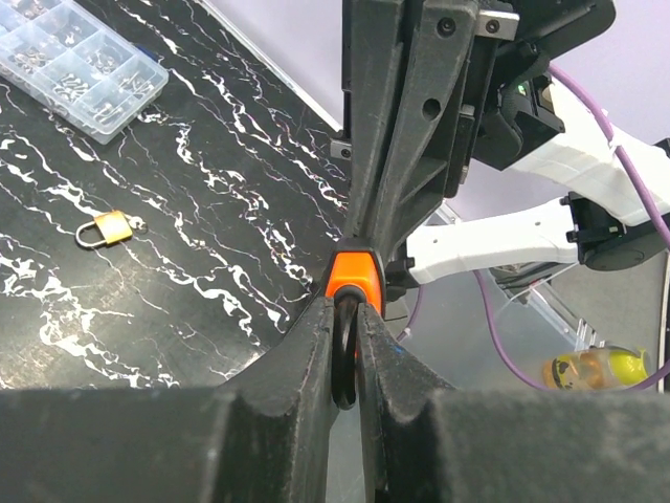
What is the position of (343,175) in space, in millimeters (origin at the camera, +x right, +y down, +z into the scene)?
(16, -130, 778)

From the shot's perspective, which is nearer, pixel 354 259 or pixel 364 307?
pixel 364 307

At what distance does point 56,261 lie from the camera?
51.3 cm

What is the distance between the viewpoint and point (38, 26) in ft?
1.865

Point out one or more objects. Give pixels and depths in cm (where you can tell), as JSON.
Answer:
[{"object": "brass padlock", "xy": [105, 226], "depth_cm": 54.3}, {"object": "clear parts box", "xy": [57, 63]}]

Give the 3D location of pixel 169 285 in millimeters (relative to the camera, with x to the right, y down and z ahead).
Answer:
(-204, 42, 564)

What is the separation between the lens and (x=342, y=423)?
1.988 feet

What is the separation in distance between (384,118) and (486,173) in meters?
0.639

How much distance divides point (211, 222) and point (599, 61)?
1.843ft

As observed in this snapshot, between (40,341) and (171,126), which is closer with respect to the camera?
(40,341)

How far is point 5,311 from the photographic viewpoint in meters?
0.473

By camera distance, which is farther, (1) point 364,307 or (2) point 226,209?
(2) point 226,209

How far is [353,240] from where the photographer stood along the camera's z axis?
0.179 metres

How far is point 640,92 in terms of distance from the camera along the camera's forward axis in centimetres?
58.5

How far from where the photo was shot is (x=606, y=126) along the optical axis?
0.361 metres

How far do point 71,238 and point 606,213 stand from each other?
0.591 meters

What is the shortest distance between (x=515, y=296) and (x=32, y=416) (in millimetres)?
922

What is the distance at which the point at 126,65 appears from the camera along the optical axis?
0.606m
